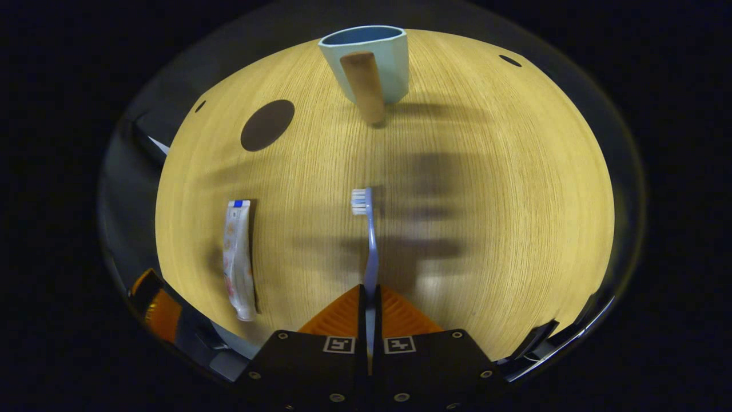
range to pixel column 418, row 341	61 mm
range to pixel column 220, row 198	196 mm
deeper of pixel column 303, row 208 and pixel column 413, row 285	pixel column 303, row 208
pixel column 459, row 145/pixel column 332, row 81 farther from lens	pixel column 332, row 81
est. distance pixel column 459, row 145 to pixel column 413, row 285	154 mm
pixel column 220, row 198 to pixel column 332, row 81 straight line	241 mm
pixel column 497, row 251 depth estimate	134 mm
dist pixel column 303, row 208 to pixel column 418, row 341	154 mm
